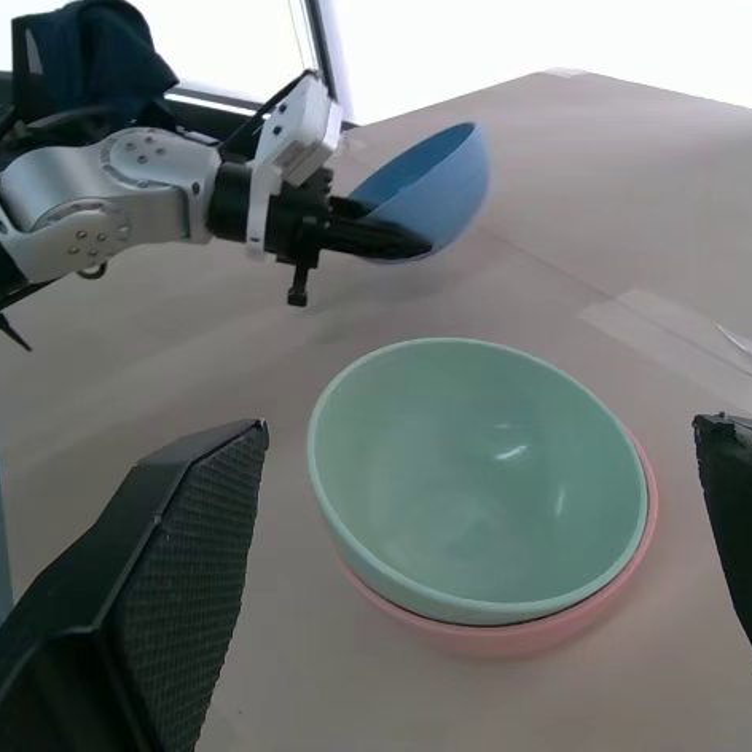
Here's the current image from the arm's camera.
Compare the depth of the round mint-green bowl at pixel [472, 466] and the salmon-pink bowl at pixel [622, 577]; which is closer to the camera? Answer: salmon-pink bowl
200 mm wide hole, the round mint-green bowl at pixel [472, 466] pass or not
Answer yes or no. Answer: Yes.
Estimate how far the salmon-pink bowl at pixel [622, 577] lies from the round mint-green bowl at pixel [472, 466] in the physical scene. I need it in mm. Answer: 88
